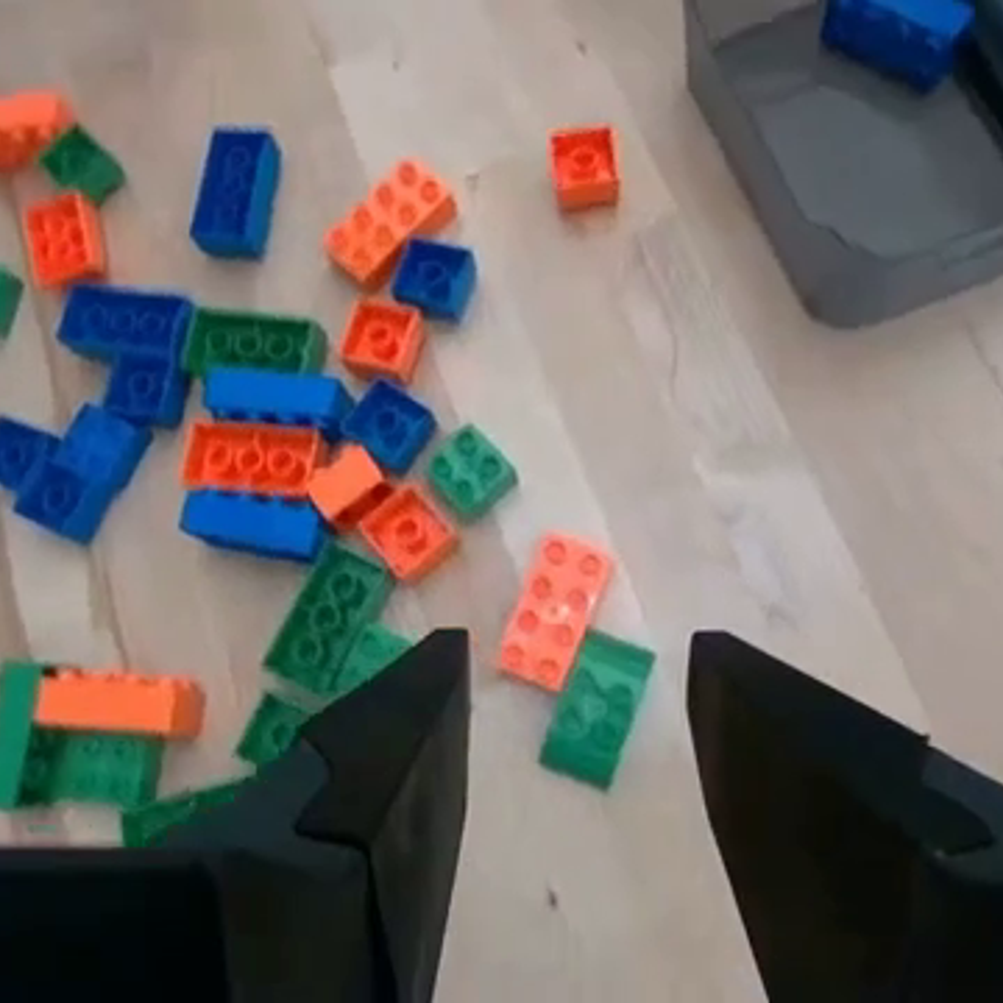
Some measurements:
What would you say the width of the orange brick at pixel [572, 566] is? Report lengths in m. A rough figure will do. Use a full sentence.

Width-wise, the orange brick at pixel [572, 566] comes in at 0.03 m.

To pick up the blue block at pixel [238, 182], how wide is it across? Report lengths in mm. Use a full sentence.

Measured across, the blue block at pixel [238, 182] comes to 39 mm.

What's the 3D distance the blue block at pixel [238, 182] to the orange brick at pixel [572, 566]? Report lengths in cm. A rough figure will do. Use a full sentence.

The estimated distance from the orange brick at pixel [572, 566] to the blue block at pixel [238, 182] is 26 cm.

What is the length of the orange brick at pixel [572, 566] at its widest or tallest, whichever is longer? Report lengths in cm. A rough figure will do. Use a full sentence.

The true length of the orange brick at pixel [572, 566], not its pixel size, is 6 cm.

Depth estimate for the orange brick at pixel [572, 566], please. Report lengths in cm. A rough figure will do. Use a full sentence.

The orange brick at pixel [572, 566] is at a depth of 40 cm.

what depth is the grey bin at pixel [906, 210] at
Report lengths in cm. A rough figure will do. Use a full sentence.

The range from the camera to the grey bin at pixel [906, 210] is 44 cm.

